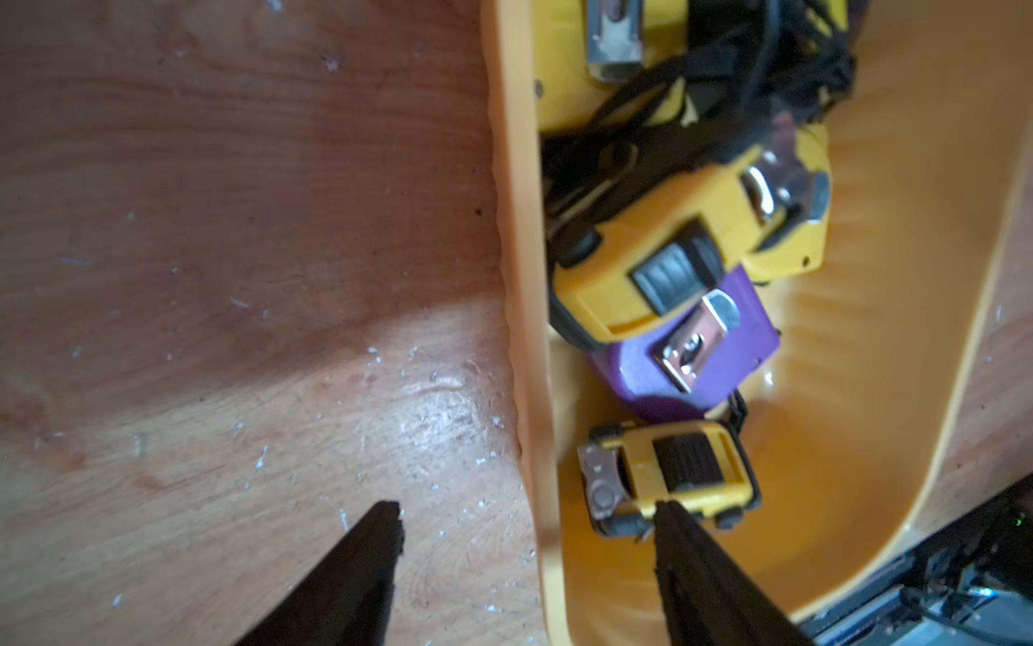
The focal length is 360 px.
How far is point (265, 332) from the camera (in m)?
0.118
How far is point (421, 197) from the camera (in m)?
0.122
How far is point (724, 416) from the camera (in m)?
0.175
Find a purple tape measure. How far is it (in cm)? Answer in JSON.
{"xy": [676, 371], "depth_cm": 12.8}
